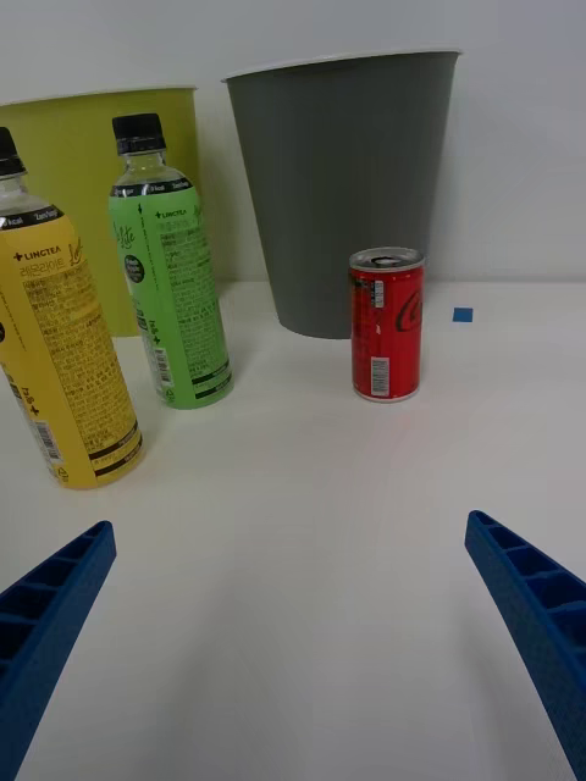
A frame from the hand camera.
Edge to edge, how wide is the green-label bottle at (164,250), in cm? Answer: about 6.0 centimetres
Check the length of the green-label bottle at (164,250). (in cm) Answer: about 20.4 centimetres
Give me the width of the red can, please. (in cm) Answer: about 4.8 centimetres
Let me know the depth of the gray bin. (in cm) Answer: about 38.2 centimetres
